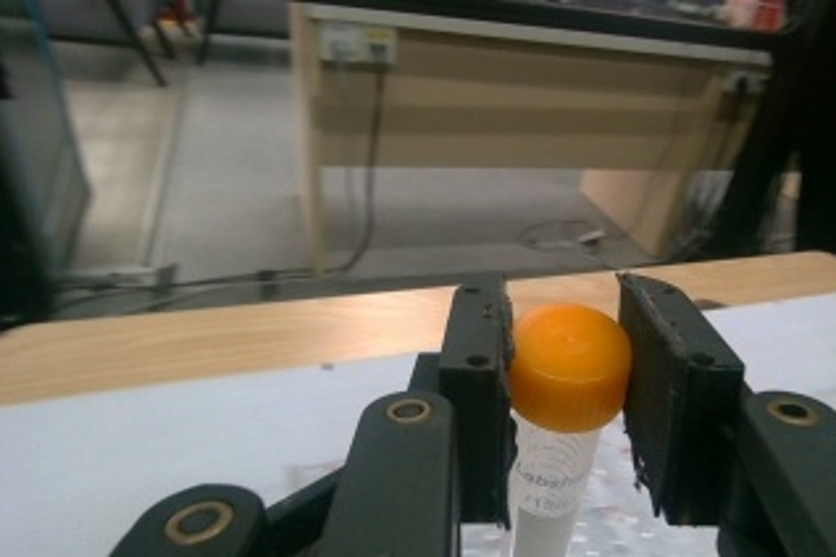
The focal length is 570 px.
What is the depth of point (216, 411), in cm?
32.0
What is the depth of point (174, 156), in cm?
214.5
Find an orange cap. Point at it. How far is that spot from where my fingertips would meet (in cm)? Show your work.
Where the fingertips would meet: pixel (554, 325), depth ≈ 11.2 cm
Orange cap: pixel (571, 363), depth ≈ 9.6 cm
Ahead = object depth − fingertip depth = 9.6 − 11.2 = -1.6 cm
Right of the fingertips ≈ 0.2 cm
Down from the fingertips ≈ 0.6 cm
Straight-line distance = √(ahead² + right² + down²) = √((-1.6)² + 0.2² + 0.6²) = 1.7 cm
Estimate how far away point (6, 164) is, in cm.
104.4
